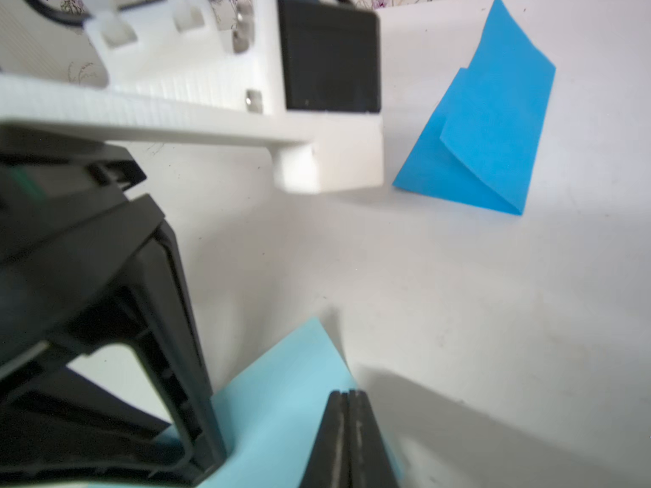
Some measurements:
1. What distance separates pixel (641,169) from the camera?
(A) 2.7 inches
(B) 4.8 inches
(B)
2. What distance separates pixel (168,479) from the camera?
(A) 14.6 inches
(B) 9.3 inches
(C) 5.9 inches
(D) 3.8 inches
(D)
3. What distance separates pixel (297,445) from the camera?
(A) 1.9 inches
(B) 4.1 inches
(B)
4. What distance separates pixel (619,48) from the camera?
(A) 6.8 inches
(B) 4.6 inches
(A)
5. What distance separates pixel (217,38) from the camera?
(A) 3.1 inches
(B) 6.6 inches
(A)
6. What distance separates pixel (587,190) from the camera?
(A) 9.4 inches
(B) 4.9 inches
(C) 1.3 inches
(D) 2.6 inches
(B)
